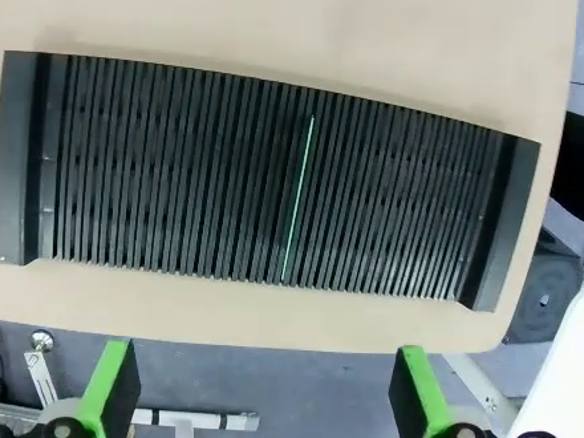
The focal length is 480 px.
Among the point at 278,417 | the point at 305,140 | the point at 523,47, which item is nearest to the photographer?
the point at 305,140

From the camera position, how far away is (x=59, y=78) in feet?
1.120

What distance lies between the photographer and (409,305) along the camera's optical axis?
49.3 centimetres

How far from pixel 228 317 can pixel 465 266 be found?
0.244 metres

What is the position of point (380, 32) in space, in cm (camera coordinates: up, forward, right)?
(17.0, 40.8, 8.3)

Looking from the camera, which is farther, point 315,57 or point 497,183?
point 497,183

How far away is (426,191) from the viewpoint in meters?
0.434

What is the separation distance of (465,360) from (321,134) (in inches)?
26.17

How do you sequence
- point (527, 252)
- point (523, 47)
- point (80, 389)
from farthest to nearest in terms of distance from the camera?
1. point (80, 389)
2. point (527, 252)
3. point (523, 47)

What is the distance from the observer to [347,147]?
40.8cm

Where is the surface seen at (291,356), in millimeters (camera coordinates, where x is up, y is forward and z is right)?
(-457, 1538, 1)

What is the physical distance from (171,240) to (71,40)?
198mm

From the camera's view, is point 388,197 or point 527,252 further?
point 527,252

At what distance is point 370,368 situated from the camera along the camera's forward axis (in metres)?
1.623

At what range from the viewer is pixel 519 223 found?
442 mm

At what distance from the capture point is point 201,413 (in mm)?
1529

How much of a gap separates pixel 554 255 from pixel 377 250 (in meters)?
0.935

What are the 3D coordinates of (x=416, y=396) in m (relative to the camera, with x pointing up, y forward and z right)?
(-0.044, 0.111, 0.032)

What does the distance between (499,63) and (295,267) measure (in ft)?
0.959

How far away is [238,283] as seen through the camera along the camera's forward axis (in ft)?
1.462

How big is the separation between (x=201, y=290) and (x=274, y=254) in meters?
0.081

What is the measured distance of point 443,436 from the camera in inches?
3.66

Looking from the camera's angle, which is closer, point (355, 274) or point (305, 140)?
point (305, 140)
